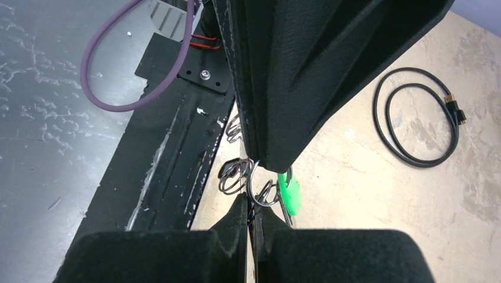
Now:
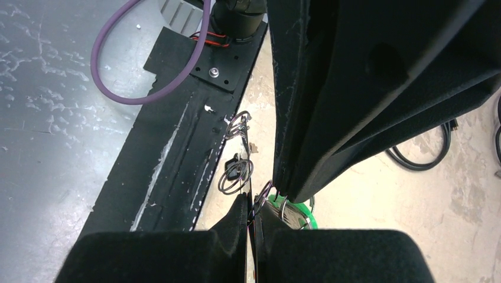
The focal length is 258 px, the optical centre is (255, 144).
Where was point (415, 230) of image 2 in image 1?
[425, 230]
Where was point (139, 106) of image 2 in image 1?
[131, 111]
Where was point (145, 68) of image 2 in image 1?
[136, 73]
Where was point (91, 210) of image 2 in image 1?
[84, 216]
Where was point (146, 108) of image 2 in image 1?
[138, 112]
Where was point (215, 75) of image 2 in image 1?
[207, 77]
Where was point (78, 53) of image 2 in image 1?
[71, 62]
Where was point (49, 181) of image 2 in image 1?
[43, 188]
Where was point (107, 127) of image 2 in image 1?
[100, 132]
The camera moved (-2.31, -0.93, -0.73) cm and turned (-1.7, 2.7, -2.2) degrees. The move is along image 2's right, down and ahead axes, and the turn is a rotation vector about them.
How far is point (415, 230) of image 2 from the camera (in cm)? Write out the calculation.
In image 1: (425, 230)
Lens distortion: small
Without the rotation = (425, 230) rotated by (1.7, -2.7, 2.2) degrees = (403, 225)
Disparity in x = 403 - 415 = -12 px
Pixels from centre = 403 - 255 = 148 px
Depth = (focal length * move right - pixels from centre * move ahead) / disparity = (258 * (-2.31) - 148 * (-0.73)) / (-12) = (-595.98 - (-108.04)) / (-12) = -487.94 / (-12) = 40.7 cm
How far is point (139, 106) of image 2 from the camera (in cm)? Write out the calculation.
In image 1: (131, 111)
Lens distortion: small
Without the rotation = (131, 111) rotated by (1.7, -2.7, 2.2) degrees = (117, 97)
Disparity in x = 117 - 139 = -22 px
Pixels from centre = 117 - 255 = -138 px
Depth = (focal length * move right - pixels from centre * move ahead) / disparity = (258 * (-2.31) - (-138) * (-0.73)) / (-22) = (-595.98 - 100.74) / (-22) = -696.72 / (-22) = 31.7 cm
